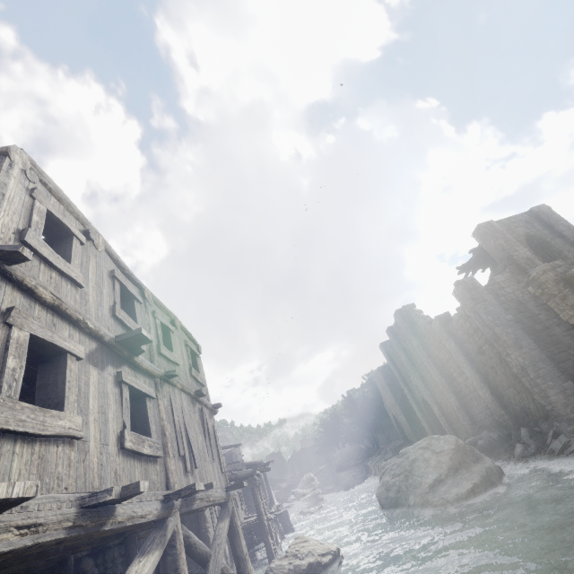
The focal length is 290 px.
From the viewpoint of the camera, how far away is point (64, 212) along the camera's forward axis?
5875 mm

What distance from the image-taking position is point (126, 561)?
23.1ft

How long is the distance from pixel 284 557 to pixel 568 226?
28067 mm

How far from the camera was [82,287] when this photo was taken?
17.7ft

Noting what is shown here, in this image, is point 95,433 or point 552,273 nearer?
point 95,433

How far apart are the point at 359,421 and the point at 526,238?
43.5m

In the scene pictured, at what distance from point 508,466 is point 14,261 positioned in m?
23.0

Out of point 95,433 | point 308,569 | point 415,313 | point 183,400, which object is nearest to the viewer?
point 95,433

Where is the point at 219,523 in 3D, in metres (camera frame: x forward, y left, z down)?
(8.05, 1.90, 6.63)

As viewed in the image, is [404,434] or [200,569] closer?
[200,569]

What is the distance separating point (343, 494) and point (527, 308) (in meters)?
32.0

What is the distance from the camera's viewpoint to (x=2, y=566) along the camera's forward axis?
11.1 ft

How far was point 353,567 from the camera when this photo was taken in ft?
44.7

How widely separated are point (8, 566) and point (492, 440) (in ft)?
83.3

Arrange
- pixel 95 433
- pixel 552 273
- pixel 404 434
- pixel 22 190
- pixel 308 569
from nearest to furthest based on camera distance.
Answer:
pixel 95 433 < pixel 22 190 < pixel 308 569 < pixel 552 273 < pixel 404 434

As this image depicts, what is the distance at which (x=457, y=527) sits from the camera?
13.1 m

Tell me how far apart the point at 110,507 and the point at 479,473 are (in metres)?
16.8

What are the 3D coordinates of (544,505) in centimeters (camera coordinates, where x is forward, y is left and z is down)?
(1148, -1031, 873)

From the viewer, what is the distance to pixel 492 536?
35.8 feet

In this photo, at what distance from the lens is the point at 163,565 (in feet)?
16.6

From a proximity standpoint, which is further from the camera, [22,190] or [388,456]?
[388,456]

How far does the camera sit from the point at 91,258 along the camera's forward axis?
246 inches

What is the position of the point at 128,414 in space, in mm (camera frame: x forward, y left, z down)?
(5320, 2934, 2369)
